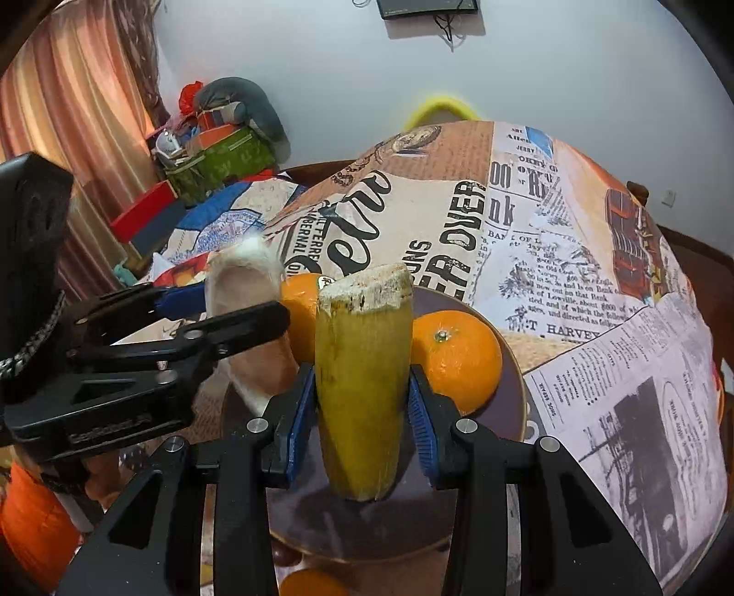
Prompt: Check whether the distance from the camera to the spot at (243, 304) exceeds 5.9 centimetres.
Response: Yes.

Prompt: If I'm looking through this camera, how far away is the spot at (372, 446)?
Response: 10.2 centimetres.

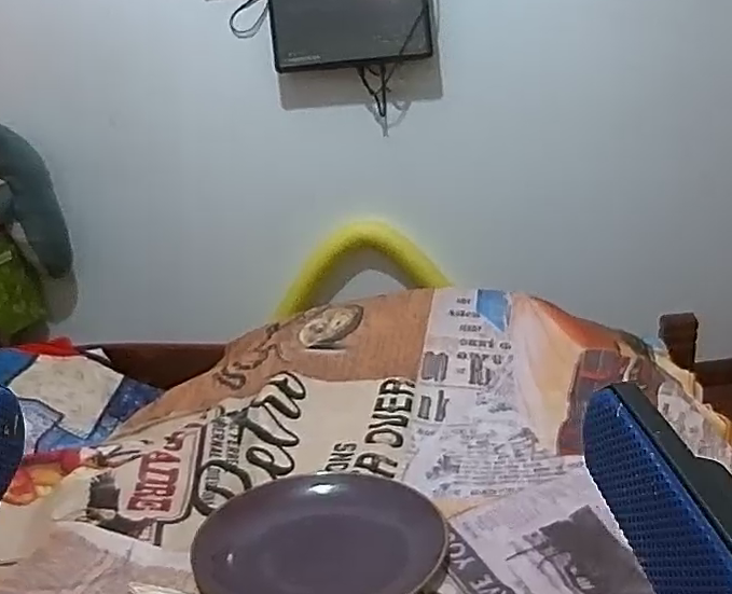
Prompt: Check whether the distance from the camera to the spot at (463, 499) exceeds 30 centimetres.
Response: Yes.

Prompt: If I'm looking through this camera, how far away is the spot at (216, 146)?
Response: 172.4 centimetres.

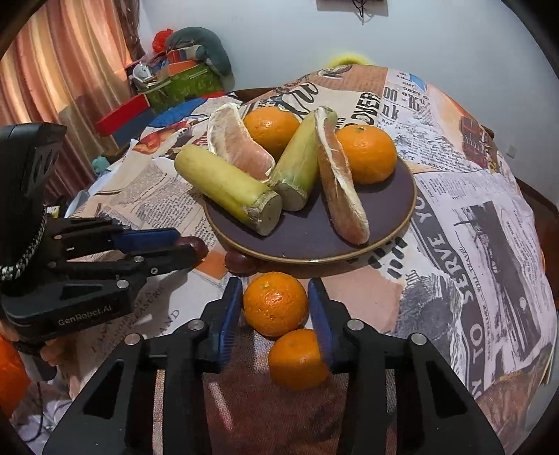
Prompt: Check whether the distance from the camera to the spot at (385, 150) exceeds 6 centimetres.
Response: Yes.

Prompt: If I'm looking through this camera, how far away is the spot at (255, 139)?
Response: 19.4 centimetres.

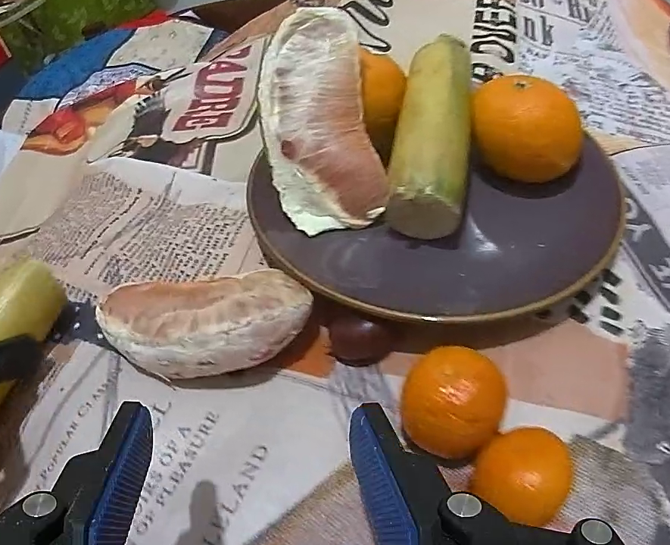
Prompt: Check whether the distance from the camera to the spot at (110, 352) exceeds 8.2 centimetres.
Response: Yes.

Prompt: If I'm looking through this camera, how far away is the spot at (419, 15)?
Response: 40.4 centimetres.

